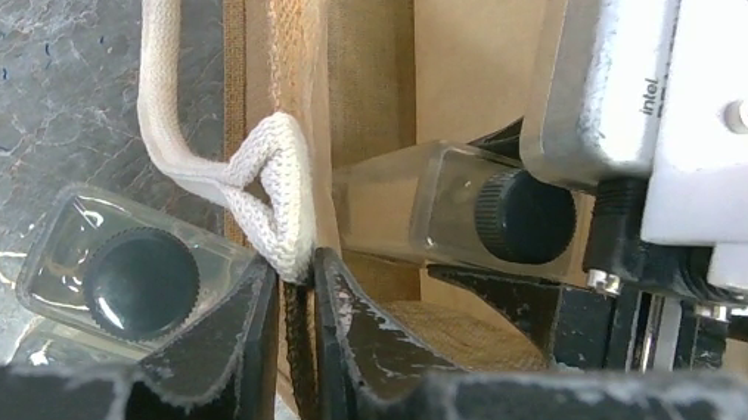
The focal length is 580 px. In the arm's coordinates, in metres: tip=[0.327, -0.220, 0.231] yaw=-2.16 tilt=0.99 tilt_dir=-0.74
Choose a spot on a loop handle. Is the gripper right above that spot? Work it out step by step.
Loop handle: pixel (267, 184)
Spot straight below the gripper: (220, 244)
Gap right in the image ≈ -0.010 m (measured in the arm's xy plane; from this camera angle, the point appears right of the landing spot)
Gap up in the image ≈ 0.016 m
Image right, in the arm's axes = (cos(yaw), sin(yaw)) = (cos(-2.16), sin(-2.16)) = (-0.556, -0.831)
Image up, in the arm's axes = (-sin(yaw), cos(yaw)) = (0.831, -0.556)
Move = gap right * image right + gap up * image up = -0.010 * (-0.556, -0.831) + 0.016 * (0.831, -0.556) = (0.019, -0.001) m
Goal = tip + move = (0.327, -0.220) + (0.019, -0.001) = (0.346, -0.221) m
Length of the move = sqrt(0.019^2 + (-0.001)^2) = 0.019 m
Lined up (within 0.02 m)? 0.019 < 0.02, so yes
